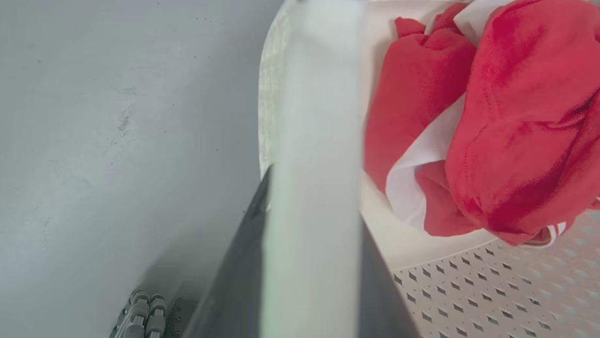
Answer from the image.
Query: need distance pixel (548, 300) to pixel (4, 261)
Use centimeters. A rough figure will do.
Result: Straight line: 41 cm.
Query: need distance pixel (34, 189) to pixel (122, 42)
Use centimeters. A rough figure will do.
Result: Straight line: 12 cm.
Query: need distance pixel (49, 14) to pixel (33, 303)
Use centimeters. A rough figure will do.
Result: Straight line: 21 cm.
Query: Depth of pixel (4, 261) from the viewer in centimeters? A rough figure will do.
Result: That's 24 cm.
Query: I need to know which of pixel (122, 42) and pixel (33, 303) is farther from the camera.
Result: Pixel (33, 303) is further away.
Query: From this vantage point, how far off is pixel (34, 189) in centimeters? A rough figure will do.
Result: Pixel (34, 189) sits about 23 cm away.
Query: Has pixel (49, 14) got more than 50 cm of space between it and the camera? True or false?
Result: False.
